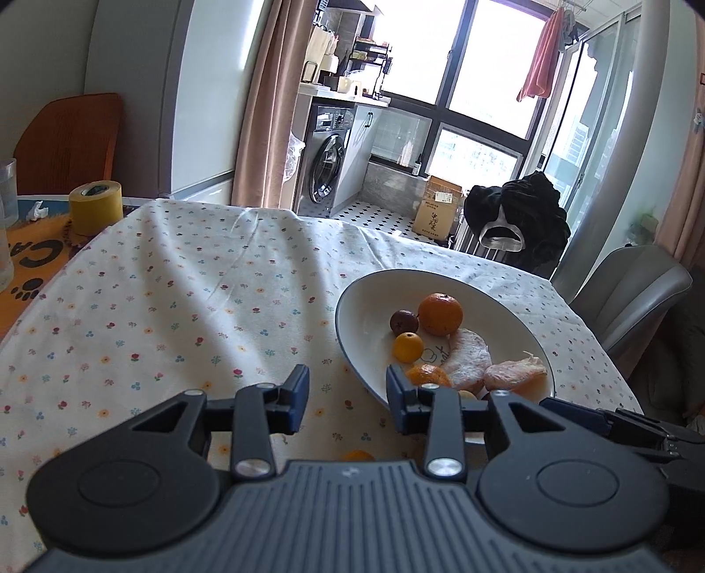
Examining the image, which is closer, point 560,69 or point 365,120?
point 560,69

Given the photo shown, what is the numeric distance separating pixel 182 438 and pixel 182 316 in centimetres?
21.3

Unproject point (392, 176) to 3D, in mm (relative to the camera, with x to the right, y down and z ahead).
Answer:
(386, -1020, 2729)

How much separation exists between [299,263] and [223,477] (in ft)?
1.064

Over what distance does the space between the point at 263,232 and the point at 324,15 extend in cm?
266.8

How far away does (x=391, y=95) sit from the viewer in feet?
7.941

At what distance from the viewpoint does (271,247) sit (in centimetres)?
39.4

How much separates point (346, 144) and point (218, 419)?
216.6cm

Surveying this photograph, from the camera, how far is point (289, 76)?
1.006m

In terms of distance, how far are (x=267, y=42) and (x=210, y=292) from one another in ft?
3.373

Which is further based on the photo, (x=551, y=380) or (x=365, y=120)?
(x=365, y=120)

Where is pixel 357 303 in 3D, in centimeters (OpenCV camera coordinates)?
(0.8, 0.9, 28.9)

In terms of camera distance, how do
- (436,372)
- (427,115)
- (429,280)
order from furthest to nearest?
1. (427,115)
2. (429,280)
3. (436,372)

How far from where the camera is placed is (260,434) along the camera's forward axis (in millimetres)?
71

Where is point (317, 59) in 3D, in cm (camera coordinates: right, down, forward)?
(-15.9, -120.6, 137.2)

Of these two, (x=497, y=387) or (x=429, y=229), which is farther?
(x=429, y=229)

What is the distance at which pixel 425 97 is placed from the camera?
236.0 cm

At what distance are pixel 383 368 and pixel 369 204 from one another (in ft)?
8.932

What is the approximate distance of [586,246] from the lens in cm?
106.5

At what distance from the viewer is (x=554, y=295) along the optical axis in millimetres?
500

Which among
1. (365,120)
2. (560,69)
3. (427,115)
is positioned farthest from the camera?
(427,115)

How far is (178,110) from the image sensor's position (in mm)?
699

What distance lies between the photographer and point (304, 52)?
97.4cm
